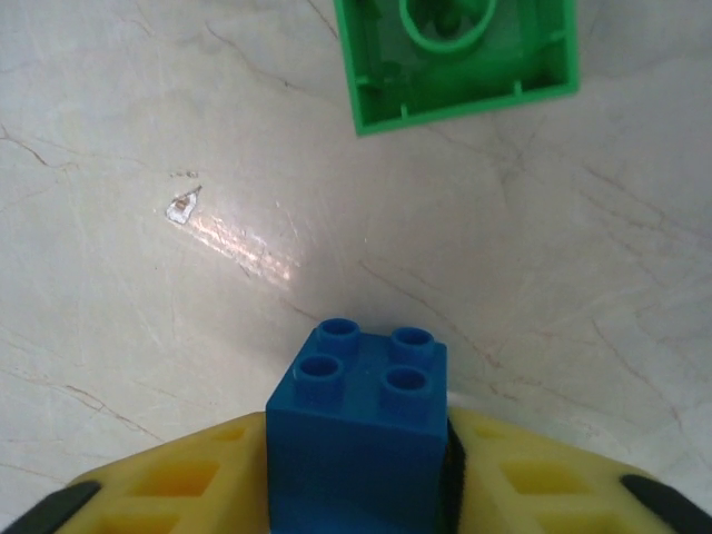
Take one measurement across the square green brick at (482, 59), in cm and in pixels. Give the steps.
Physical span: about 3.1 cm
Edge pixels: (345, 67), (576, 55)
Apparent span = sqrt((576 - 345)^2 + (67 - 55)^2) = 231 px
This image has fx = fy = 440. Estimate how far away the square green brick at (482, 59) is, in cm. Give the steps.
Depth = focal length * physical span / apparent span = 440 * 3.1 / 231 = 5.9 cm
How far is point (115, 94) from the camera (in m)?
0.098
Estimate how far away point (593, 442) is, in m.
0.100
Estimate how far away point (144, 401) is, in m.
0.125
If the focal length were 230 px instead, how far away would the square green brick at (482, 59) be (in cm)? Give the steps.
Depth = focal length * physical span / apparent span = 230 * 3.1 / 231 = 3.1 cm
